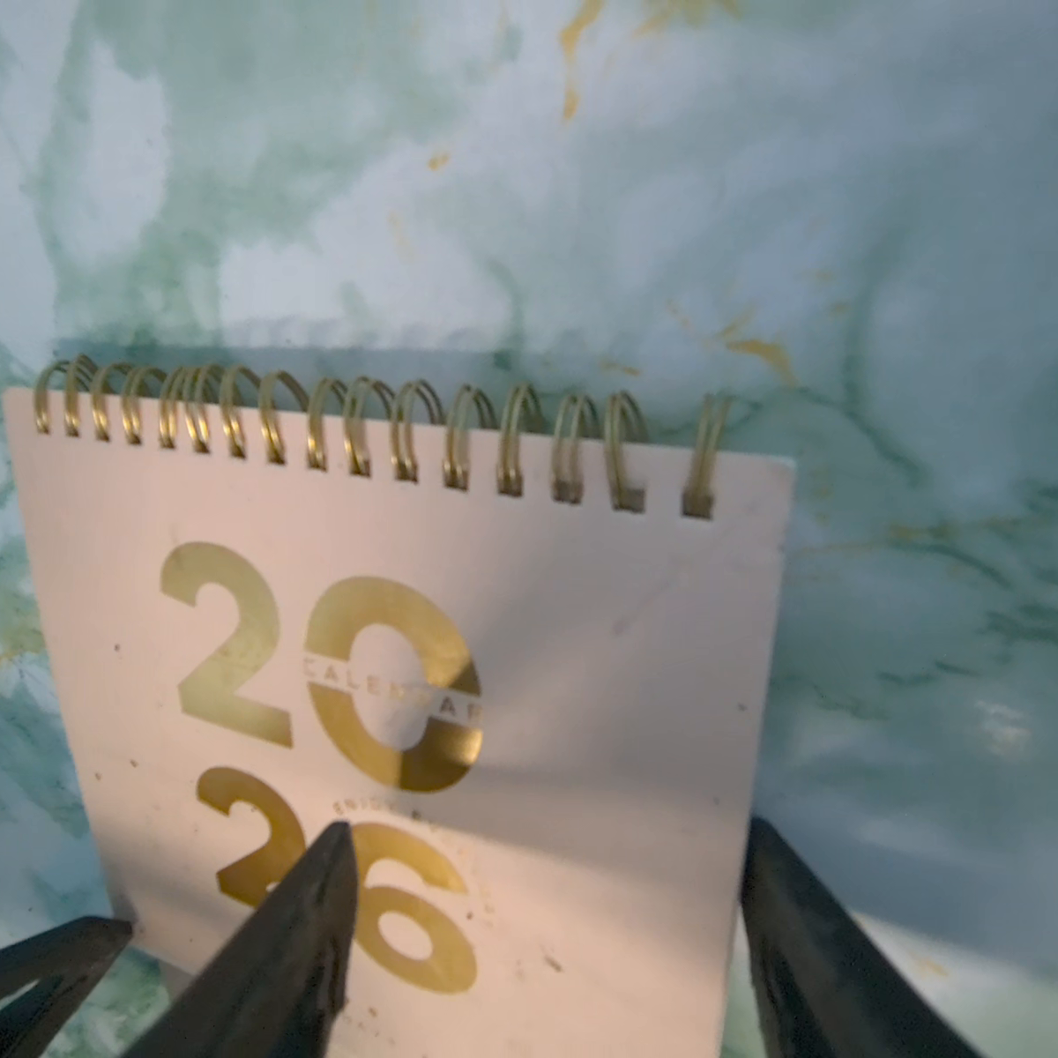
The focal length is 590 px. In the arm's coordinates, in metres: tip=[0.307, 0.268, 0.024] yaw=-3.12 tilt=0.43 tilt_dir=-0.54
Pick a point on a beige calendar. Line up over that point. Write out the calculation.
Beige calendar: pixel (413, 614)
Going straight down, the gripper lands at: (541, 841)
Gap right in the image ≈ -0.021 m
Gap up in the image ≈ 0.035 m
Image right, in the arm's axes = (cos(yaw), sin(yaw)) = (cos(-3.12), sin(-3.12)) = (-1.000, -0.022)
Image up, in the arm's axes = (-sin(yaw), cos(yaw)) = (0.022, -1.000)
Move = gap right × image right + gap up × image up = -0.021 × (-1.000, -0.022) + 0.035 × (0.022, -1.000) = (0.022, -0.035) m
Goal = tip + move = (0.307, 0.268) + (0.022, -0.035) = (0.329, 0.233) m
Distance to move = √(0.022² + (-0.035)²) = 0.041 m
Lined up to begin with (within 0.02 m)? 0.041 ≥ 0.02, so no
